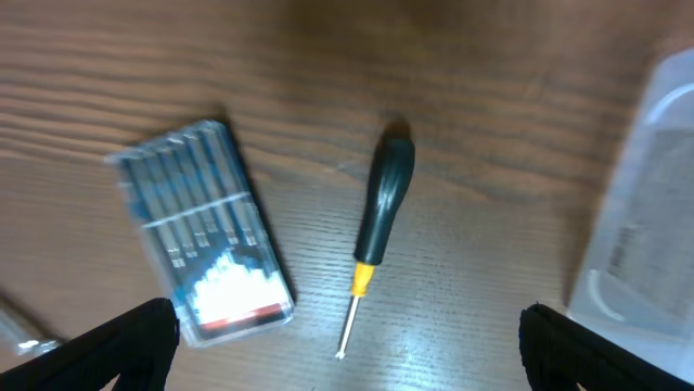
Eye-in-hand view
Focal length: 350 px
The sideways correction needed to align the end effector with the black-and-yellow screwdriver is 2.6 cm right.
